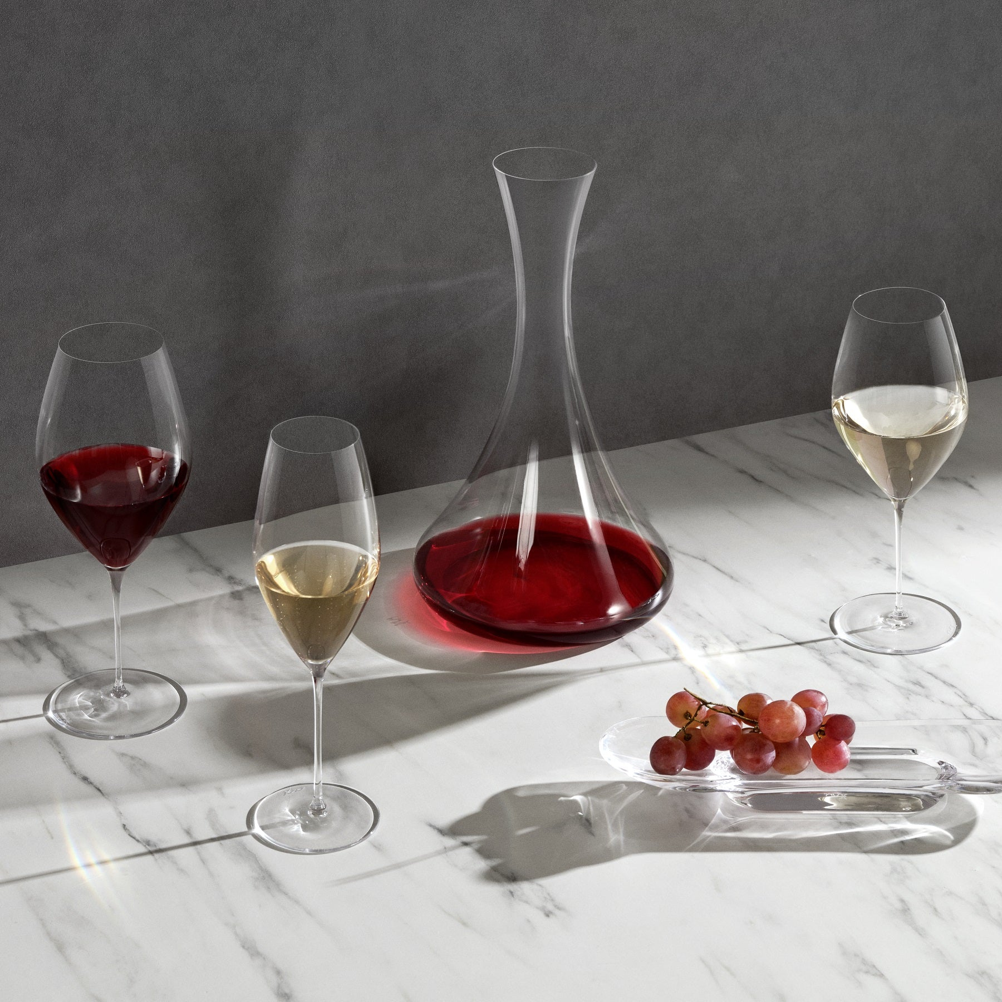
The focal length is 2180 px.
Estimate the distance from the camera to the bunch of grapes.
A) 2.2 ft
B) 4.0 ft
B)
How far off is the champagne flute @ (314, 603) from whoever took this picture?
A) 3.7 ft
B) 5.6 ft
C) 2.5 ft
A)
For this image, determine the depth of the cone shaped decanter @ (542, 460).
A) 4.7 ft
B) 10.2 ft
A)
